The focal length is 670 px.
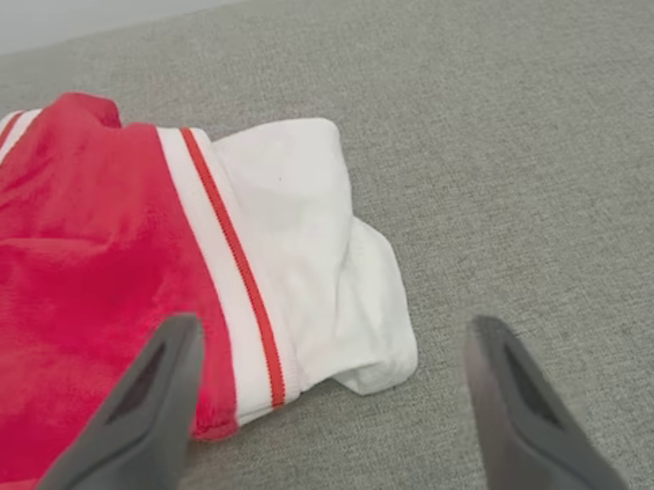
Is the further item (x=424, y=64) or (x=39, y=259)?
(x=424, y=64)

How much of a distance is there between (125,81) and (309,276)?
0.19m

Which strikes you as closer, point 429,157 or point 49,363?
point 49,363

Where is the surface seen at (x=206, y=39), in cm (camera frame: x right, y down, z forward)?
(-6.6, -11.2, 36.3)

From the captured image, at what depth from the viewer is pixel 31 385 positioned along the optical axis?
17.2cm

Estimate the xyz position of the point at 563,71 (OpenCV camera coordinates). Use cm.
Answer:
(10.9, -8.0, 30.7)

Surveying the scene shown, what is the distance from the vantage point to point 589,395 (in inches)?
7.70

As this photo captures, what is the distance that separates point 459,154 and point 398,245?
0.06m

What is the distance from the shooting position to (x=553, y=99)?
0.955 feet

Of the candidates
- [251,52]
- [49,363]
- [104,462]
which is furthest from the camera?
[251,52]

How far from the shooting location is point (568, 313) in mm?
214

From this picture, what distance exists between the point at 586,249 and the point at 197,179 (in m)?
0.13

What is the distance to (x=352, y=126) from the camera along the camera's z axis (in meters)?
0.29

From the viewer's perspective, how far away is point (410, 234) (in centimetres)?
24.2

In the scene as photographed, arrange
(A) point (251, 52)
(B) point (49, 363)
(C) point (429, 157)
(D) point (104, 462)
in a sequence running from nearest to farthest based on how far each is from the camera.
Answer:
(D) point (104, 462), (B) point (49, 363), (C) point (429, 157), (A) point (251, 52)

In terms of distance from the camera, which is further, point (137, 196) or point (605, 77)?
point (605, 77)

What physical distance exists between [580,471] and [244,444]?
5.21 inches

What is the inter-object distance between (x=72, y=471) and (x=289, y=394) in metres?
0.11

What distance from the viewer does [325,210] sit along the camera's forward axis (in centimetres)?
21.1

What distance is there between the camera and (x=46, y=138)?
244mm

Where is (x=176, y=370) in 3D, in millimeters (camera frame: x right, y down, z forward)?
(-21, 17, 94)

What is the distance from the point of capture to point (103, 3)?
57.5 cm

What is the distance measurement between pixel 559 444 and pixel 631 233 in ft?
0.57
